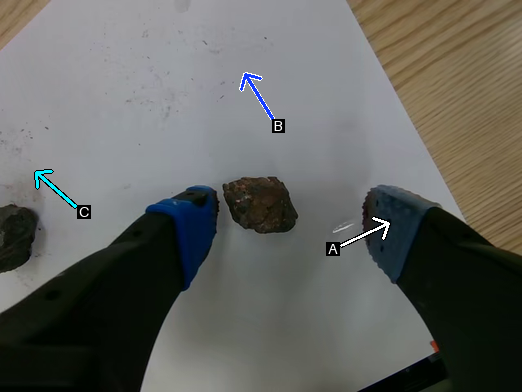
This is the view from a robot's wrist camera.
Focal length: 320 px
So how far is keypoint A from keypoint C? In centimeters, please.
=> 13
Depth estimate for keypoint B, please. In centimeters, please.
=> 11
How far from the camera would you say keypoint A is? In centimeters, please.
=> 11
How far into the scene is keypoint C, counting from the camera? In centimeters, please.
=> 12
